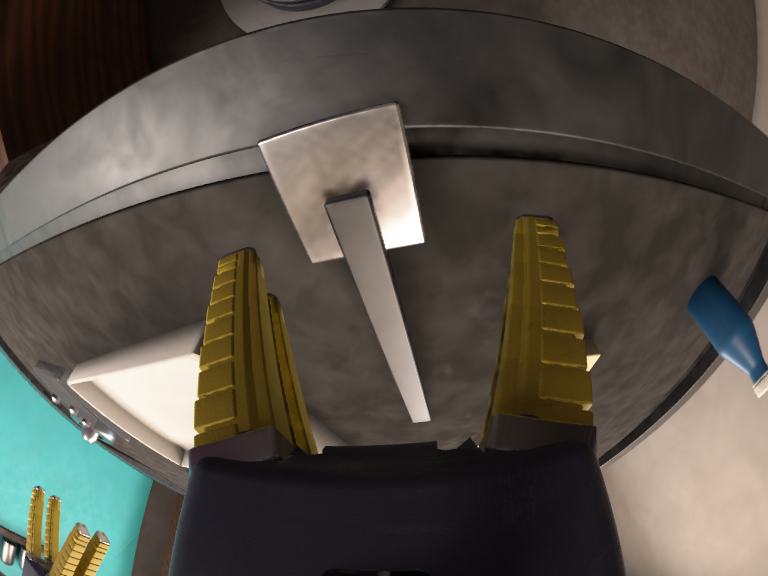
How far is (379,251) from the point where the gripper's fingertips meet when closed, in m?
0.019

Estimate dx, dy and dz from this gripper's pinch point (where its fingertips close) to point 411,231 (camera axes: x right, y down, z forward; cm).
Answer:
(1.3, -2.0, 1.5)

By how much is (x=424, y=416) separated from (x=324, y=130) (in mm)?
315

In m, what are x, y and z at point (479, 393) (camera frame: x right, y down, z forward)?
(0.106, 0.117, 0.308)

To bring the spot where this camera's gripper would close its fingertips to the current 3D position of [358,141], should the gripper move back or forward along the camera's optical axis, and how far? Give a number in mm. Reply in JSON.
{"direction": "back", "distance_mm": 21}

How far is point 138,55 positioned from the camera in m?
0.525

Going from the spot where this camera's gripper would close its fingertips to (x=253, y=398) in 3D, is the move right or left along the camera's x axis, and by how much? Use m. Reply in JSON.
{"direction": "left", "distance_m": 0.036}

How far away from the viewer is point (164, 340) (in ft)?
0.781

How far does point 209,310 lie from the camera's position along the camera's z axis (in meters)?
0.099

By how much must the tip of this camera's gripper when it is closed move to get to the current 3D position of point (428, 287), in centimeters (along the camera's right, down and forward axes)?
(3.0, 1.1, 6.6)

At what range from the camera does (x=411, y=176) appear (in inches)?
5.46

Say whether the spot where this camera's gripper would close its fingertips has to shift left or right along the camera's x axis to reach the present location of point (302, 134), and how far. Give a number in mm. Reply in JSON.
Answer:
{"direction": "left", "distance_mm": 39}

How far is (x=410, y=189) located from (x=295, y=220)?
0.064 metres

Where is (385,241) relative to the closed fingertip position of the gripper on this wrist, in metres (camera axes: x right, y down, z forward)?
(-0.001, -0.015, 0.019)

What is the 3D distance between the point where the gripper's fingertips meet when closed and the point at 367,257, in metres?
0.023

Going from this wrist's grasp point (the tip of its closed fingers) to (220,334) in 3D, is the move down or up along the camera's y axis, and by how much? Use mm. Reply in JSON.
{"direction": "down", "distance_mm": 27}

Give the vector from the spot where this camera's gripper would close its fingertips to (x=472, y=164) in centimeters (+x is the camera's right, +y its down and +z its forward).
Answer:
(4.9, -5.9, 1.0)

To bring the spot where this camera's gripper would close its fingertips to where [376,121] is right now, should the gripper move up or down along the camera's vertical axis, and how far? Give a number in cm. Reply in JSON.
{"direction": "up", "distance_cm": 6.3}

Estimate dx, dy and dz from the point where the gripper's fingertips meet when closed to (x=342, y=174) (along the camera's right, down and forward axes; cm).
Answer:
(-2.2, -4.4, -0.9)

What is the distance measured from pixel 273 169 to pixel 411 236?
0.082 m
